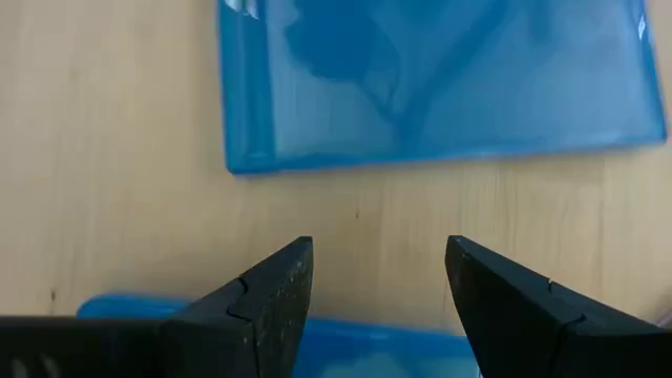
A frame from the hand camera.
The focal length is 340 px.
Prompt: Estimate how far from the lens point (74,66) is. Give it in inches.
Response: ~4.8 in.

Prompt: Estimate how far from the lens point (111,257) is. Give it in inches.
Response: ~4.7 in.

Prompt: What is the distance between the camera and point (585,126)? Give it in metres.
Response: ~0.142 m.

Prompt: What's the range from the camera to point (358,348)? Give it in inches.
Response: ~4.7 in.

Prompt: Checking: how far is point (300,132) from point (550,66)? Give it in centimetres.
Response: ~10.8 cm.

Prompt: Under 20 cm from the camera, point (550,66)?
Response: Yep.

